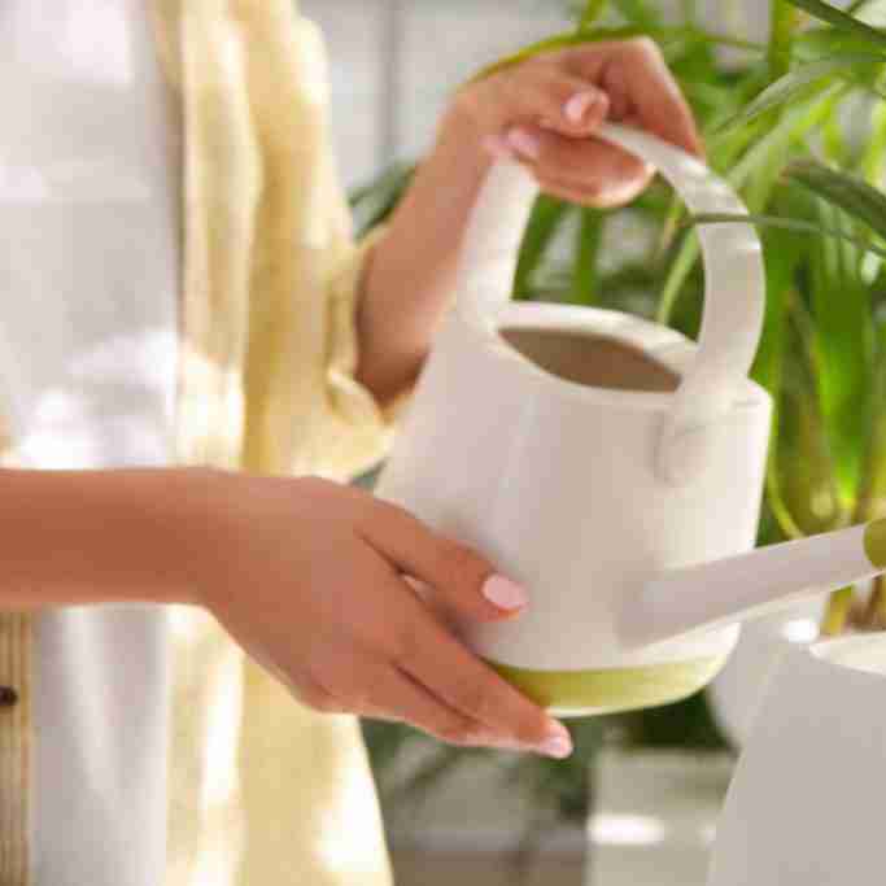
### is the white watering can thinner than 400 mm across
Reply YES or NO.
YES

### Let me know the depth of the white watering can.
1049 mm.

